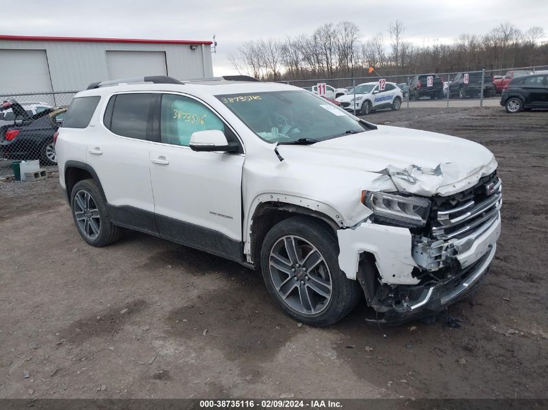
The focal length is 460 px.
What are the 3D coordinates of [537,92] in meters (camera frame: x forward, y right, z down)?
(17.00, 9.67, -4.12)

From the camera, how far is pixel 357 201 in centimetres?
313

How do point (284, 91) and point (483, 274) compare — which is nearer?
point (483, 274)

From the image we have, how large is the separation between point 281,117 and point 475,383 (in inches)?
107

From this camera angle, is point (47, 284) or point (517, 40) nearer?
point (47, 284)

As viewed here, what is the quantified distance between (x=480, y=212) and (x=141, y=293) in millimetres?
3147

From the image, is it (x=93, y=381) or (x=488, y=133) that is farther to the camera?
(x=488, y=133)

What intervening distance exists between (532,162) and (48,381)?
29.4 feet

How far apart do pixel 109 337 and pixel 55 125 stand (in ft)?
32.1

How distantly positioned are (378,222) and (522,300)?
1740mm

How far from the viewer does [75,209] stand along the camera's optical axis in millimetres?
5969

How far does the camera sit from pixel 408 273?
3053mm

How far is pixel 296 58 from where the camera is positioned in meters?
51.0

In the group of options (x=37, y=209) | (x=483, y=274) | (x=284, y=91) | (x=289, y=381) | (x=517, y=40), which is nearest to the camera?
(x=289, y=381)

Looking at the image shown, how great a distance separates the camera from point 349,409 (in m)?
2.80

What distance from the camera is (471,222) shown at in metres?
3.40

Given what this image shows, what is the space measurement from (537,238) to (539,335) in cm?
209

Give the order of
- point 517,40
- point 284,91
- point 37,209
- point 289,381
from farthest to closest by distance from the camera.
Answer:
point 517,40, point 37,209, point 284,91, point 289,381

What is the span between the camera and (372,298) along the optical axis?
3234 millimetres

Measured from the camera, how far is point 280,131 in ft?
13.8

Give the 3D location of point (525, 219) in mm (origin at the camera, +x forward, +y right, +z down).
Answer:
(5766, 3133, 178)

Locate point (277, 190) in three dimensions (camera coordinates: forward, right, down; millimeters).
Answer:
(3574, 30, -110)

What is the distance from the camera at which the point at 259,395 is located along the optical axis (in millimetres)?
2975
